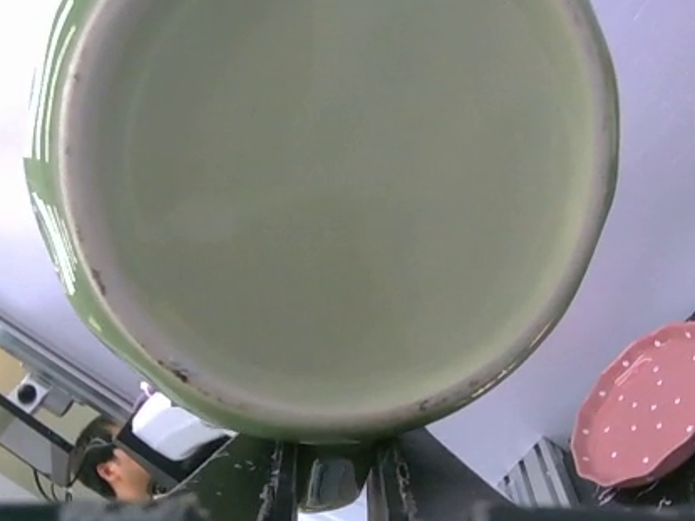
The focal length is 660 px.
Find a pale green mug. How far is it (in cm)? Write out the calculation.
Position in the image: (319, 166)
Endpoints: (25, 167), (615, 167)
Size in pixels = 615 − 25 = 590 px
Physical size ≈ 8.2 cm
Distance = focal length × physical size ÷ size in pixels = 660 × 8.2 ÷ 590 = 9.2 cm
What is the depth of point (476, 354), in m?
0.10
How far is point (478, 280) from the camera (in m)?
0.09
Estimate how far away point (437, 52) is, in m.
0.09
